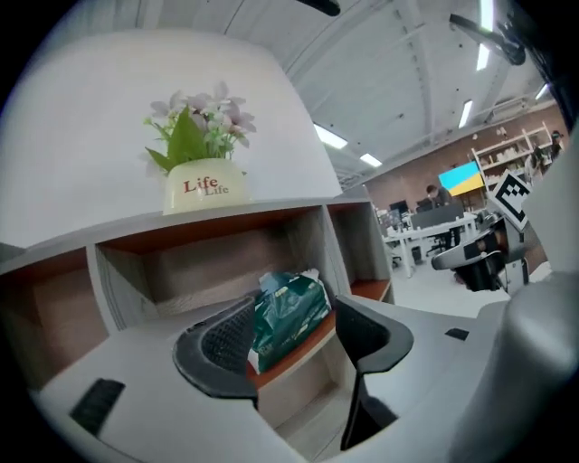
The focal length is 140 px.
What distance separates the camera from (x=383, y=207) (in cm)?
423.4

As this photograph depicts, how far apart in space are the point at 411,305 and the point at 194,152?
225.5cm

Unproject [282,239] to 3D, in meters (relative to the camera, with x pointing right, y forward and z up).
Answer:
(-0.021, 0.336, -0.018)

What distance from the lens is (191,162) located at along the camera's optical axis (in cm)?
13.8

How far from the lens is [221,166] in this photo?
156 mm

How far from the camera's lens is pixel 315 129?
57.7 cm

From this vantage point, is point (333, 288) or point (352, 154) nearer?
point (333, 288)

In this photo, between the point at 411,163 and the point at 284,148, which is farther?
the point at 411,163

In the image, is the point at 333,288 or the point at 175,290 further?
the point at 333,288

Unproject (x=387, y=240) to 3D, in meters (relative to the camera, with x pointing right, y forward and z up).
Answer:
(1.671, 2.086, -0.143)

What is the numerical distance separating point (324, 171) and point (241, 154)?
1.100ft

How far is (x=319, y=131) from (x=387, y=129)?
2.10 metres

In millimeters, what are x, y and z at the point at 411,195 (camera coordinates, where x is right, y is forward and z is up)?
(3903, 3537, 1180)

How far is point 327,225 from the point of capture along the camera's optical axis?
239mm

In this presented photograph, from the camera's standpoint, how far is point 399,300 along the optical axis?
58.31 inches

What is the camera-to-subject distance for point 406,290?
159.3 centimetres

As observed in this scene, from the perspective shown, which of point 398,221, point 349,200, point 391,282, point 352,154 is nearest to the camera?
point 349,200

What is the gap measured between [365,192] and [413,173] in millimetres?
5119

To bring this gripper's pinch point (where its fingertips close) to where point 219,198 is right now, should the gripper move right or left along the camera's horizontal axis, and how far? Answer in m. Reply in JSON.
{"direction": "left", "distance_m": 0.090}

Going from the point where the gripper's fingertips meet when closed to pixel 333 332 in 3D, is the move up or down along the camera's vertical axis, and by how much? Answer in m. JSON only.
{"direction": "down", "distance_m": 0.111}

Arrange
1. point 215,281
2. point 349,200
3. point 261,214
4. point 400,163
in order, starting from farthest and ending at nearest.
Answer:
point 400,163, point 349,200, point 215,281, point 261,214

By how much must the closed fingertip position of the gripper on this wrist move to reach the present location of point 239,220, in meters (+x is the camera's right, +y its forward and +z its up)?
(-0.076, 0.062, 0.069)

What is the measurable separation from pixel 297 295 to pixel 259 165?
1.027 feet

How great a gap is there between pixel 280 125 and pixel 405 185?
512.5 cm

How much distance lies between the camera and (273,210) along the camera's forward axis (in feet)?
0.58

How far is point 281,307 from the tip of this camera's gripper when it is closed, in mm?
83

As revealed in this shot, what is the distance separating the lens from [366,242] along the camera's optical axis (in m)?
0.43
